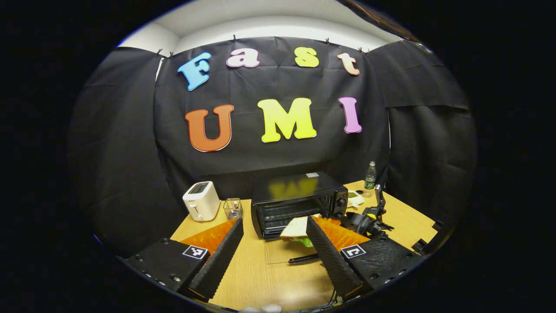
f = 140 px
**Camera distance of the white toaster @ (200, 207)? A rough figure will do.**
487 mm

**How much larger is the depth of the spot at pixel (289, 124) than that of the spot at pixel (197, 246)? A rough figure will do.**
687 mm

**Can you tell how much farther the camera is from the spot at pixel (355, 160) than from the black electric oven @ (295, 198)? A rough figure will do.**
450 mm

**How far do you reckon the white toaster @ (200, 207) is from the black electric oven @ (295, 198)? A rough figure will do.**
398 mm

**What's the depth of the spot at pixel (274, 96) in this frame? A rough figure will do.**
722 mm

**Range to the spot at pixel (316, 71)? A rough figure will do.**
700 mm

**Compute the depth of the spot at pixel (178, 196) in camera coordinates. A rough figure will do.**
730 mm

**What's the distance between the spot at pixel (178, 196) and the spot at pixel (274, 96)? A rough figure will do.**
945 mm

